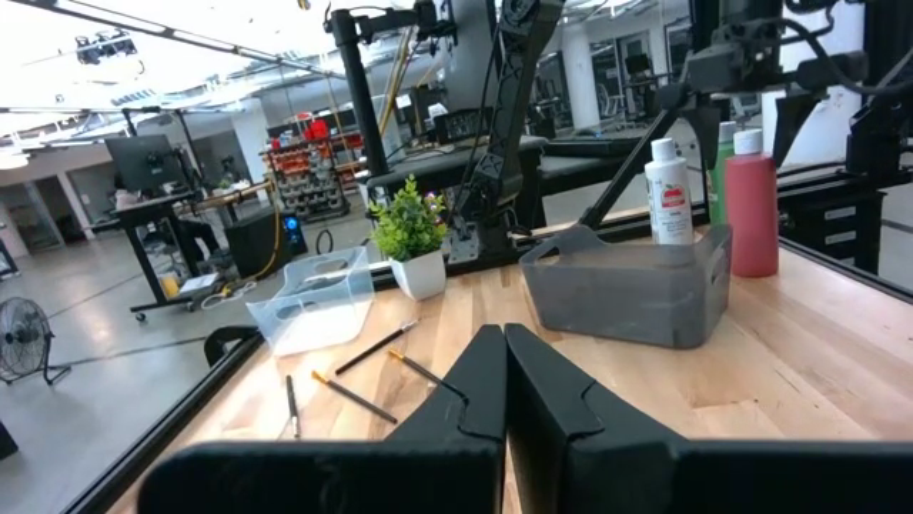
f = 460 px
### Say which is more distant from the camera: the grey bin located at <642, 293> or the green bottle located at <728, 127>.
The green bottle, it's more distant.

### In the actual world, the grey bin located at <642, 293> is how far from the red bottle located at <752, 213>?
I get 183 millimetres.

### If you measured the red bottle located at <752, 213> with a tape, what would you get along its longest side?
About 164 millimetres.

